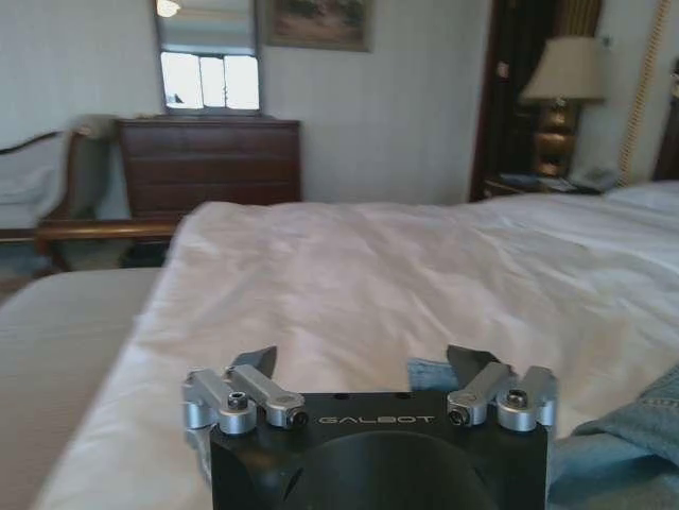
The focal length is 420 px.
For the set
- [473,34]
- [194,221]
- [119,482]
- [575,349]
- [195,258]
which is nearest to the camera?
[119,482]

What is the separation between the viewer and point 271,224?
1.187 m

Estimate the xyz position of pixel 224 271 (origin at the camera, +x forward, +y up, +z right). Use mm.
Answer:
(832, -22, -231)

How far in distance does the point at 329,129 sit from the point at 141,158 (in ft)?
4.619

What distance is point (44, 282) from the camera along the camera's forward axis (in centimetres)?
122.2

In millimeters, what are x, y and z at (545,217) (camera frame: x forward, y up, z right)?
(1307, 135, 643)

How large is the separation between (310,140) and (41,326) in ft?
8.609

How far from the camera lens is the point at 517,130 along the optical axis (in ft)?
11.303

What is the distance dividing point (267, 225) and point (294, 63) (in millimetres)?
2361

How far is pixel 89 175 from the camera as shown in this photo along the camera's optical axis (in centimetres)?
255.0

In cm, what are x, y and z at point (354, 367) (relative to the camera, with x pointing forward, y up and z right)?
(52.2, -13.3, 1.8)

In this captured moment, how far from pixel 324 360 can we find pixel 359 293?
0.752ft

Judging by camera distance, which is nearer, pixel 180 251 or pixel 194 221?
pixel 180 251

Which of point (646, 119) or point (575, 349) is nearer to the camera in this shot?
point (575, 349)

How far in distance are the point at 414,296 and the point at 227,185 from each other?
2.319 metres

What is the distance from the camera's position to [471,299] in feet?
2.403

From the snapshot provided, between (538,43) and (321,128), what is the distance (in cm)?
178.5

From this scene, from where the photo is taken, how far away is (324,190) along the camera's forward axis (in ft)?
11.349

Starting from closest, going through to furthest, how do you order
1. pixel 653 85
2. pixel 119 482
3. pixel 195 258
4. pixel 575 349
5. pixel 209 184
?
pixel 119 482 < pixel 575 349 < pixel 195 258 < pixel 653 85 < pixel 209 184

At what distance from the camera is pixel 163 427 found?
412mm

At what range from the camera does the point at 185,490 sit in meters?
0.351

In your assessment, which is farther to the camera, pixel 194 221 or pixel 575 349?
pixel 194 221

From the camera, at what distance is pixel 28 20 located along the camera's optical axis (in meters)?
2.648
